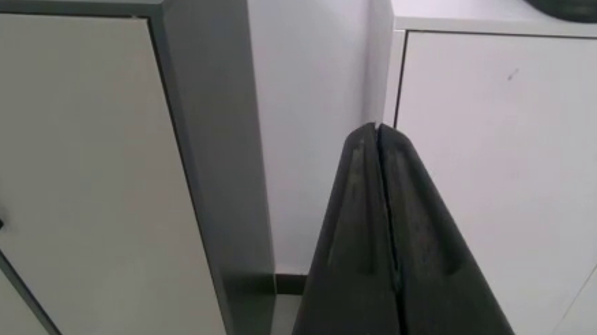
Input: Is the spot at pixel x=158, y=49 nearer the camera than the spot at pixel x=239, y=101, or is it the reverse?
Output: the spot at pixel x=158, y=49
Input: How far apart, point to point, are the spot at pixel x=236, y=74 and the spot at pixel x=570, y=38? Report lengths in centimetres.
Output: 38.0 cm
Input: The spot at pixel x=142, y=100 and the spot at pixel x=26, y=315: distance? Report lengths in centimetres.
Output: 43.3 cm
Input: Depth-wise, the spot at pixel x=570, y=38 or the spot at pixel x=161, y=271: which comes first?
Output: the spot at pixel x=570, y=38
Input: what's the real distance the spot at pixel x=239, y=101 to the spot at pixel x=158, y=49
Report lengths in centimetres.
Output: 24.3 cm
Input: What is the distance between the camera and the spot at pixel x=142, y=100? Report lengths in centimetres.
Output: 38.7 cm
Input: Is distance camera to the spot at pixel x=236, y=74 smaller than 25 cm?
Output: no
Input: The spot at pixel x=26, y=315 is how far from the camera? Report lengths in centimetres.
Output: 64.4 cm
